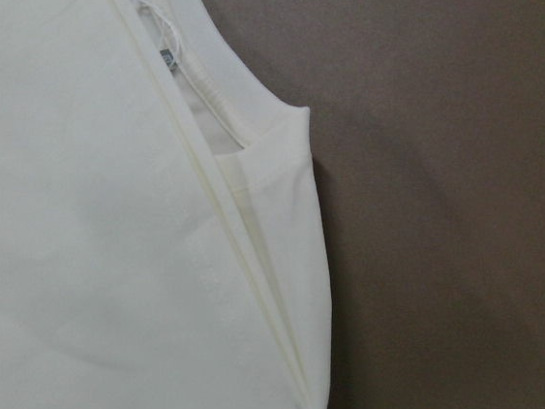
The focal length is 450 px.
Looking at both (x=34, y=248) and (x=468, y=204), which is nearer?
(x=468, y=204)

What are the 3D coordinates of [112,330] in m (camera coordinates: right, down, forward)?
(-0.083, 0.065, 0.234)

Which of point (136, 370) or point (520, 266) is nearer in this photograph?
point (520, 266)

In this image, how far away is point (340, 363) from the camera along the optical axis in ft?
0.667

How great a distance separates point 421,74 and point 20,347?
25.2 centimetres

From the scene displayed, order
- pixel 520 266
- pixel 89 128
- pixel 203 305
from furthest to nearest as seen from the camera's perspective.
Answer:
pixel 89 128 > pixel 203 305 > pixel 520 266

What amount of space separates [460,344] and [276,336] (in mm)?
80

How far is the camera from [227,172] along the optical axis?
0.728ft

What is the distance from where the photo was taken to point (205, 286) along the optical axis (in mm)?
222

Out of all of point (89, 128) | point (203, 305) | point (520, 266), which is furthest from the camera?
point (89, 128)

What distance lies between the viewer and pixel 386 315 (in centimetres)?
20.2

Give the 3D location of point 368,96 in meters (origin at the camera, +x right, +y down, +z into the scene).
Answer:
(0.047, -0.053, 0.219)

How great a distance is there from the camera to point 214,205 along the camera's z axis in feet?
0.729

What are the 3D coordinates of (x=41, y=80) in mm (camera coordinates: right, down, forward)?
(-133, -71, 259)

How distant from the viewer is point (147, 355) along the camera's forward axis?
228 millimetres

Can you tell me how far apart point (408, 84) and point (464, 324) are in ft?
0.373

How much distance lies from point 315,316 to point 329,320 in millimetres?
11

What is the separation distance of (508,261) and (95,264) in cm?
20.1

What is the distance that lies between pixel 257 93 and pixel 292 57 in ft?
0.087

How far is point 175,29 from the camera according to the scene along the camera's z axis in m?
0.243

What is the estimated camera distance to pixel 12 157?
0.256 m

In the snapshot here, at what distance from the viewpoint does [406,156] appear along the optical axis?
0.211 metres

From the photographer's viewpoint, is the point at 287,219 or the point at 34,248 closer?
the point at 287,219
